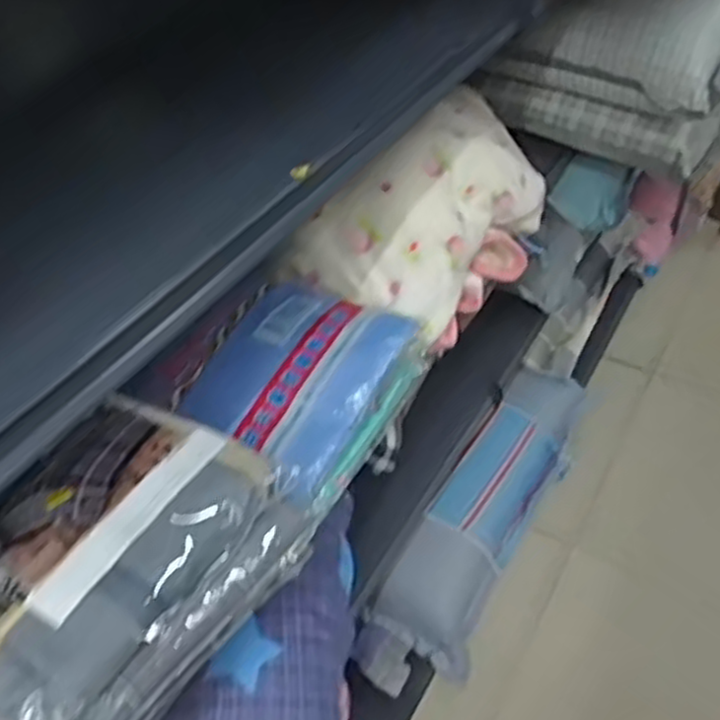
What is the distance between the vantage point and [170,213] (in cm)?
106.9

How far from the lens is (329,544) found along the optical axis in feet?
3.318

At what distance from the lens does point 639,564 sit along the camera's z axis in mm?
1726

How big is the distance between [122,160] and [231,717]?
719mm

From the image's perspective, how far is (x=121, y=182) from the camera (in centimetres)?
106.5

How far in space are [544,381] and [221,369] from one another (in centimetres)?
89.8

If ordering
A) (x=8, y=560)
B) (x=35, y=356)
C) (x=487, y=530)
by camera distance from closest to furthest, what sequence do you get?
1. (x=8, y=560)
2. (x=35, y=356)
3. (x=487, y=530)

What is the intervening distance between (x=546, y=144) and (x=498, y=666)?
1236mm

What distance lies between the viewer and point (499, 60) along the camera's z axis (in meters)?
1.245

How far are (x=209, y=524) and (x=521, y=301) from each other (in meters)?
0.941

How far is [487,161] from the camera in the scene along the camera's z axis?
104.9 cm

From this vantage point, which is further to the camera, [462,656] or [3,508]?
[462,656]

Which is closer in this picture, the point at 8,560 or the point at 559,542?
the point at 8,560

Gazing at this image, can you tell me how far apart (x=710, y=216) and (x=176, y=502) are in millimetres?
1810

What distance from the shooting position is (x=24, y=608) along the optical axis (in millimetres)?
570

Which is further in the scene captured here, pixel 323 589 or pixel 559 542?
pixel 559 542

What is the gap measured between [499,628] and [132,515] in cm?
143.3

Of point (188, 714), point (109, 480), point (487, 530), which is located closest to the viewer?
point (109, 480)

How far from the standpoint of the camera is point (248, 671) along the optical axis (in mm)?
866

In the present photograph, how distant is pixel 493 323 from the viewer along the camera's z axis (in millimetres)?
1406

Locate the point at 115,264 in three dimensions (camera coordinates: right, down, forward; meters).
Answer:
(-0.362, -0.141, 1.119)

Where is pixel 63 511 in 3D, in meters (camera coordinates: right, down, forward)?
(-0.245, 0.125, 0.632)

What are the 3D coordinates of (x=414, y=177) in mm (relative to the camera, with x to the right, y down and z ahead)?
(69, -233, 970)
